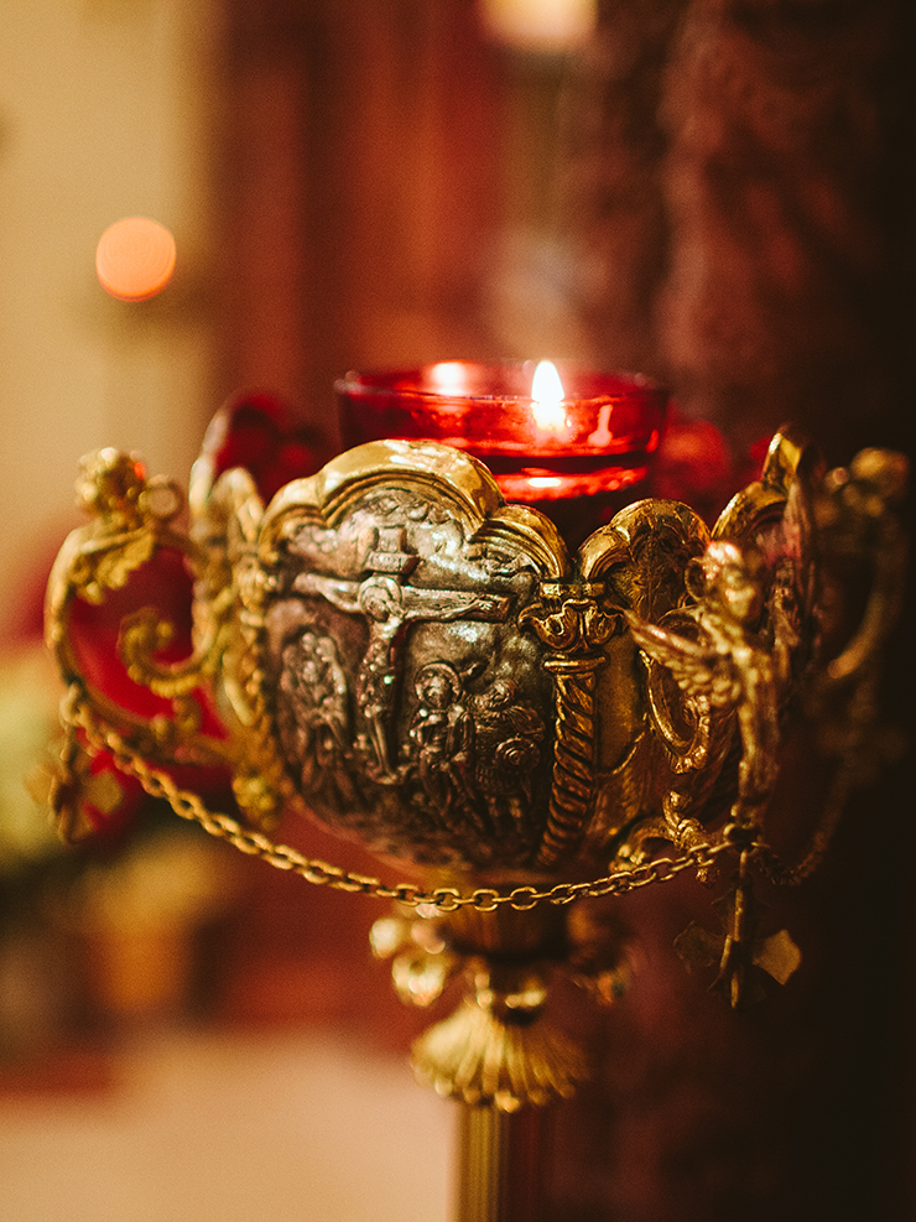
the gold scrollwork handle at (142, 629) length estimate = 72 mm.
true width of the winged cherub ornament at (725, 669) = 24 mm.
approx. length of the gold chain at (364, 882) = 150 mm.
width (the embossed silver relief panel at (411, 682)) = 54 mm.
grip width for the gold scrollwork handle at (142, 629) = 37 mm.
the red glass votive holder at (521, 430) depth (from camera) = 358 mm.
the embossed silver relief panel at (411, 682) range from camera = 345 mm.
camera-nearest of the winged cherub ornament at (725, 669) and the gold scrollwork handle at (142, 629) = The winged cherub ornament.
